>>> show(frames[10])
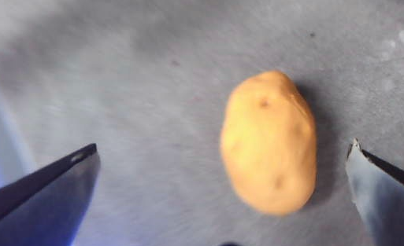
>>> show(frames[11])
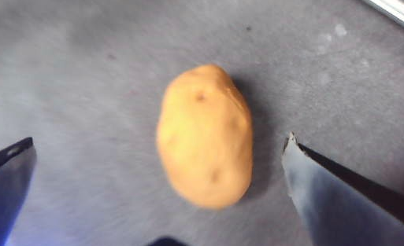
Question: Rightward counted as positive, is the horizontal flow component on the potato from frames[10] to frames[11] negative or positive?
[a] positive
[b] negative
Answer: b

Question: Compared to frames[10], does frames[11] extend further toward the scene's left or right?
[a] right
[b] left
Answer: a

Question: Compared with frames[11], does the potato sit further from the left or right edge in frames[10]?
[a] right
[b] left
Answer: b

